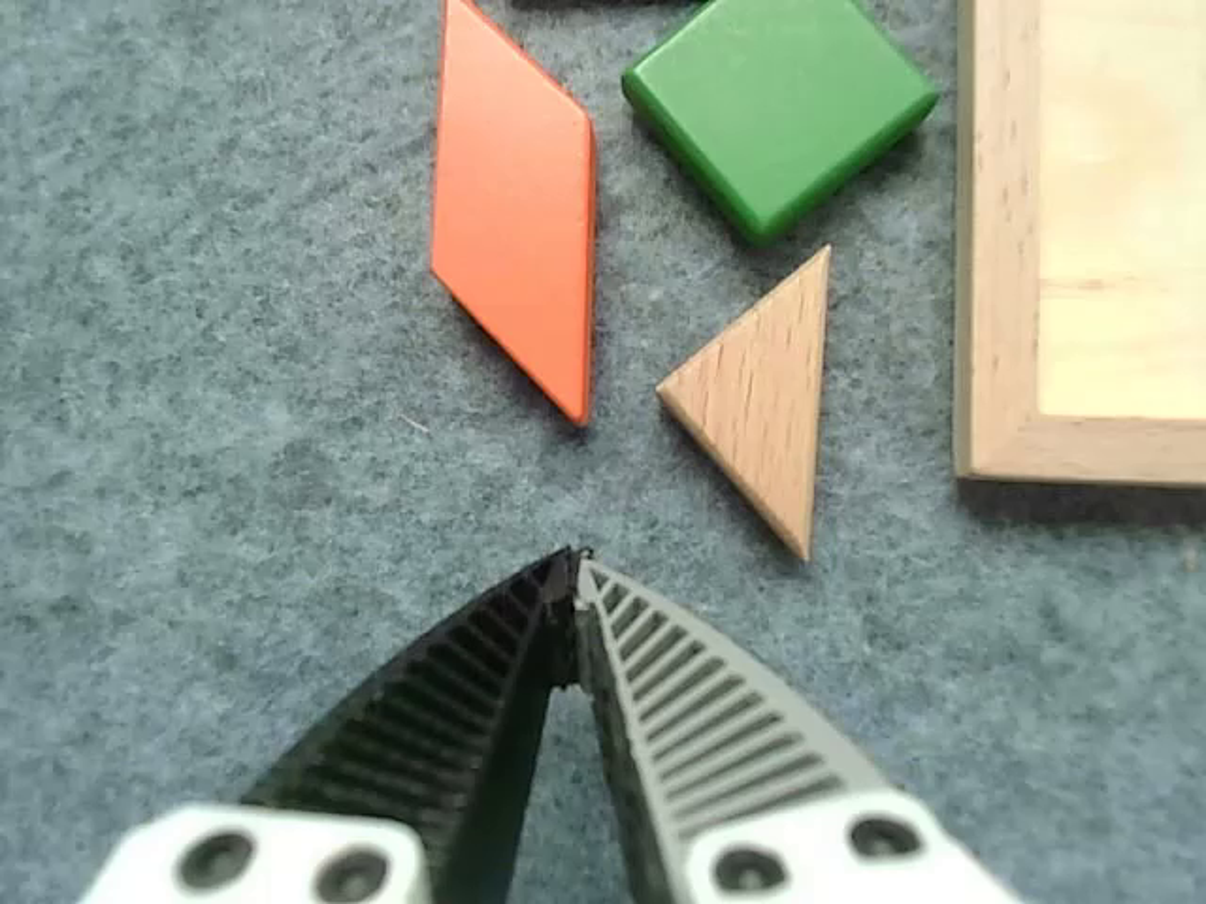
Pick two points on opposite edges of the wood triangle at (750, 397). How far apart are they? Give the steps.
Actual size ≈ 2.4 cm
Endpoints: (658, 392), (820, 402)
Size in pixels = √((820 − 658)² + (402 − 392)²) = 162 px
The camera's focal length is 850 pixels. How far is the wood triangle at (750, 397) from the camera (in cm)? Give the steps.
Depth = focal length × actual size / size in pixels = 850 × 2.4 / 162 = 12.6 cm
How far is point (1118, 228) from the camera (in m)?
0.13
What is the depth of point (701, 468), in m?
0.14
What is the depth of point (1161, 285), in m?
0.13
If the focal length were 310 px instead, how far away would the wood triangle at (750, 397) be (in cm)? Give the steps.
Depth = focal length × actual size / size in pixels = 310 × 2.4 / 162 = 4.6 cm
